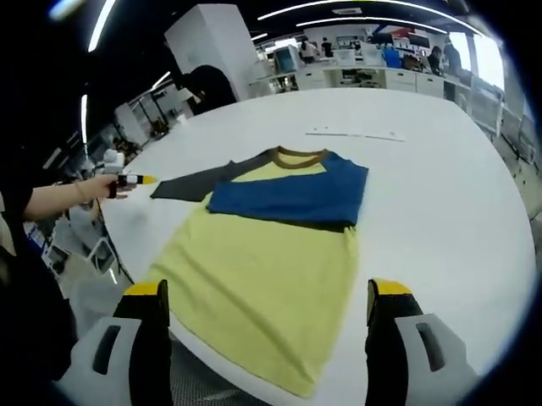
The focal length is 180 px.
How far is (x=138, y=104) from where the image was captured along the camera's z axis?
13.350 feet

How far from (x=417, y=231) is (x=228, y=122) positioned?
90.2 centimetres

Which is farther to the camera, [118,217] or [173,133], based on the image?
[173,133]

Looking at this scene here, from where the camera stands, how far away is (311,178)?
34.6cm

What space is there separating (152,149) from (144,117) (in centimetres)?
509.7

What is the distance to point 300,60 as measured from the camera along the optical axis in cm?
178.0

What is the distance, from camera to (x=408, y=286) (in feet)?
0.506

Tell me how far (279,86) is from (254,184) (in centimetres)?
413.0

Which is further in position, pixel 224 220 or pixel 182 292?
pixel 224 220

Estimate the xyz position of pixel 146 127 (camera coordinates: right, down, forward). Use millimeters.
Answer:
(-3995, -2543, 4568)

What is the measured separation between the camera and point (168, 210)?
17.53 inches

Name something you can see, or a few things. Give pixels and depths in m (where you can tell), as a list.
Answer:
- white table (440, 211)
- blue sleeve (296, 196): 0.322 m
- thin pale strip (356, 133): 0.419 m

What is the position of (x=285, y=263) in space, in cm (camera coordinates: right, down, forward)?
(2.6, 8.4, 24.1)

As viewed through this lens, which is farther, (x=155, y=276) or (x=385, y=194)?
(x=155, y=276)

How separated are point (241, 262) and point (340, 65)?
7.798ft

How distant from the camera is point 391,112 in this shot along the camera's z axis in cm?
46.2

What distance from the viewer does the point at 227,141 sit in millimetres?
638

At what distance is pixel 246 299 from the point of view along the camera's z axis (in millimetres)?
216
